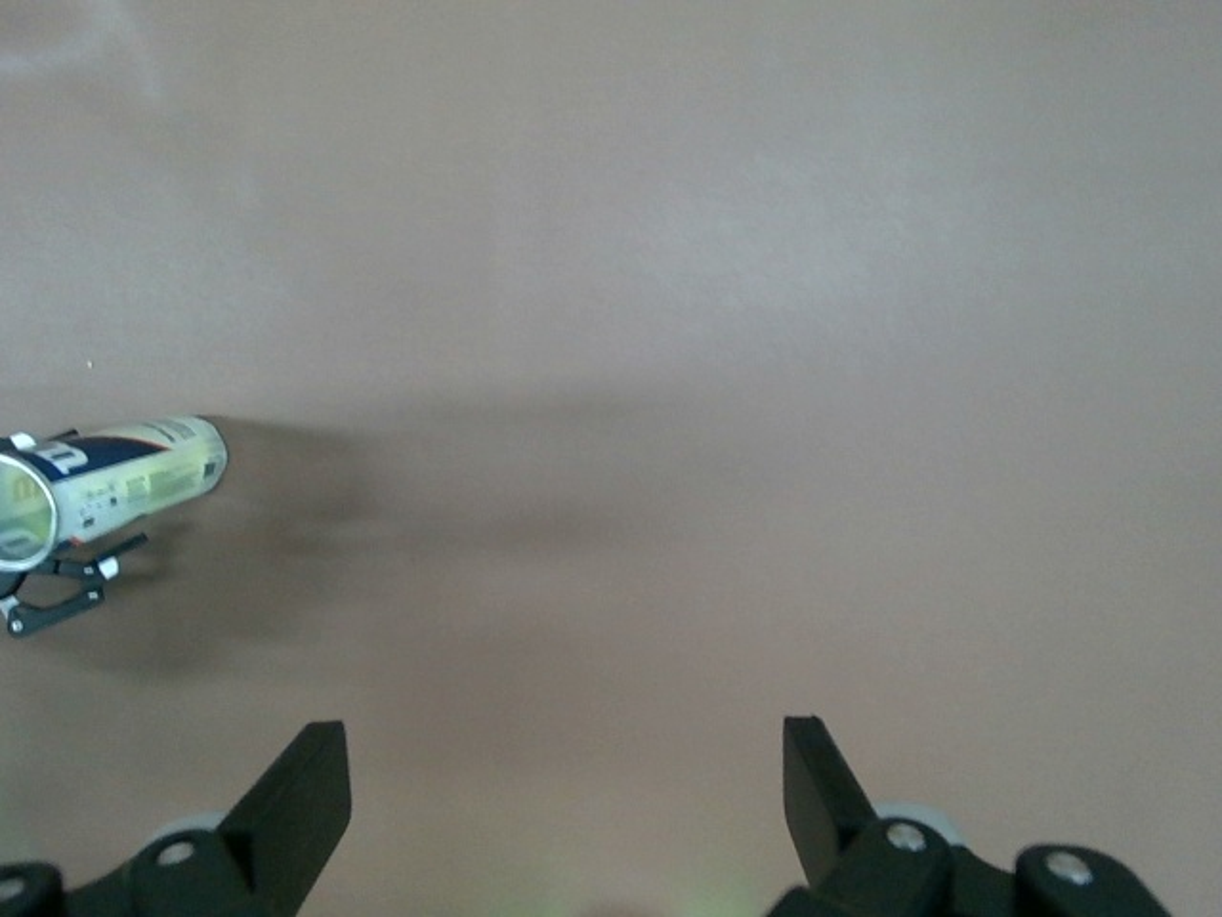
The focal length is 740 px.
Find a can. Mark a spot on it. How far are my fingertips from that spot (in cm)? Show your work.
Where the fingertips would meet: pixel (566, 730), depth: about 16.4 cm
Can: pixel (69, 488), depth: about 47.4 cm
Forward = object depth - fingertip depth = 47.4 - 16.4 = 31.0 cm
Right of the fingertips: about -34.3 cm
Down from the fingertips: about -4.3 cm
Straight-line distance = sqrt(forward^2 + right^2 + down^2) = sqrt(31.0^2 + (-34.3)^2 + (-4.3)^2) = 46.4 cm
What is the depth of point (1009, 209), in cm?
58.6
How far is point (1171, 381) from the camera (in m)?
0.60
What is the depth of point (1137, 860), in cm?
69.0
